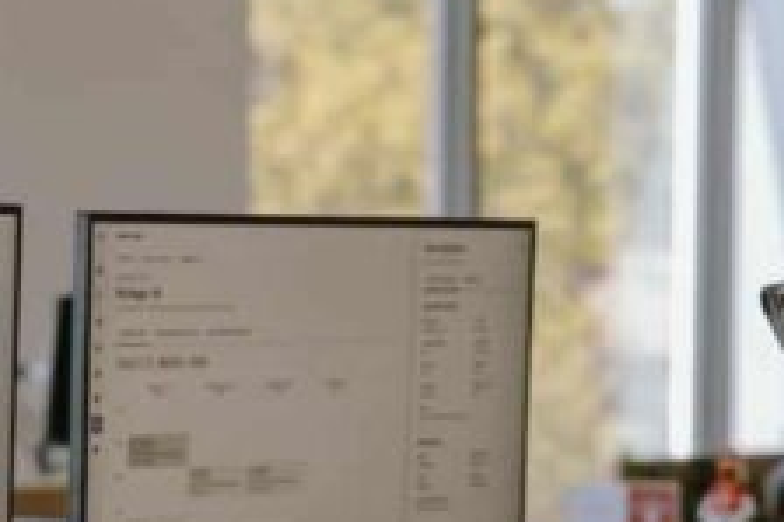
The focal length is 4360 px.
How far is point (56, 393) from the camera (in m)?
7.289
